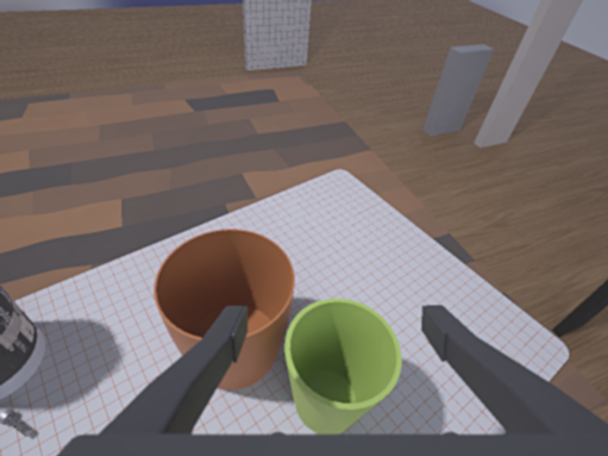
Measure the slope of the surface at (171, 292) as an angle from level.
87°.
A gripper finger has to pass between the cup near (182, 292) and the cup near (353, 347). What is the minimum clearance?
0.6 centimetres.
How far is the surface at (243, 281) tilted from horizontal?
84°.
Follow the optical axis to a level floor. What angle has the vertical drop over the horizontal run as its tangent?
45°.
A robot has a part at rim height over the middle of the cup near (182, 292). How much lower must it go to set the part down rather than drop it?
9.0 centimetres.
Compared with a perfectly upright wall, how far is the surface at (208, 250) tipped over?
2°.
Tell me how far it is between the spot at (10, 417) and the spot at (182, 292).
14.1 centimetres.
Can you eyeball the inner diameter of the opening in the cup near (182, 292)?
8.8 centimetres.
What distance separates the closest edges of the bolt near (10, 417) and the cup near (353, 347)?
18.0 centimetres.
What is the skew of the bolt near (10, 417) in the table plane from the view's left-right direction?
27°.
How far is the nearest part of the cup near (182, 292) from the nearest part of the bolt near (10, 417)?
10.8 centimetres.
